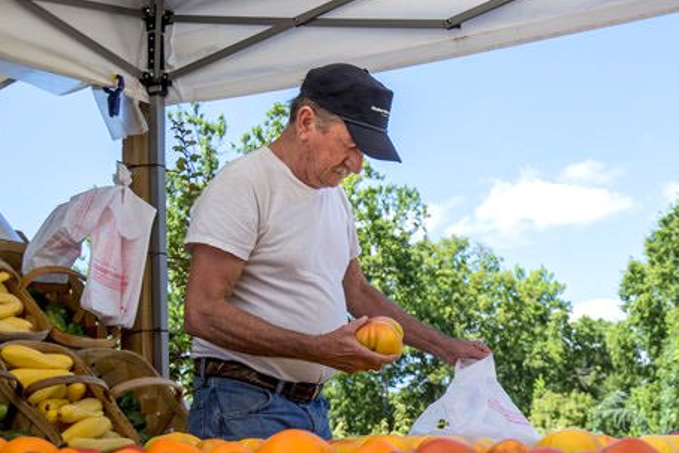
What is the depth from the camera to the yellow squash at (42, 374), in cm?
347.7
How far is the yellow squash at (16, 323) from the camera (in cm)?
380.0
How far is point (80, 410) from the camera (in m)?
3.348
